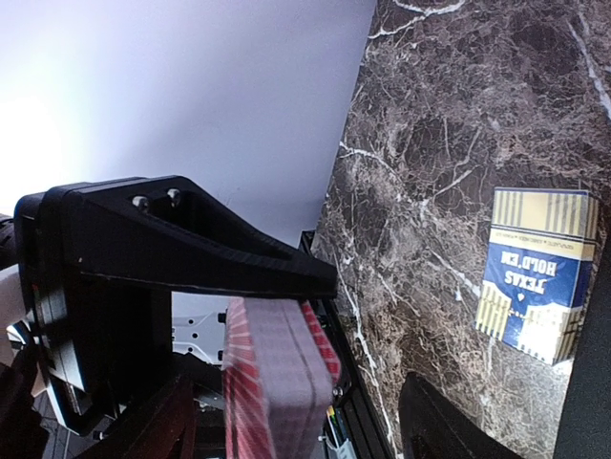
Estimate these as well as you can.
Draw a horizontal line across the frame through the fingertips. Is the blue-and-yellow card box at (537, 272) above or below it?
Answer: In the frame, the blue-and-yellow card box at (537, 272) is above the fingertips.
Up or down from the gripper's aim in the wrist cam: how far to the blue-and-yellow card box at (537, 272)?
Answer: Move 6 millimeters up.
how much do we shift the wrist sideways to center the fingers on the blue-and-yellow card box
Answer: 128 millimeters to the right, roughly.
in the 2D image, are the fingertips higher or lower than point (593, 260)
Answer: In the 2D image, the fingertips appear lower than point (593, 260).
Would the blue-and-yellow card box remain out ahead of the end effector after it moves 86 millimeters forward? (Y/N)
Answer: N
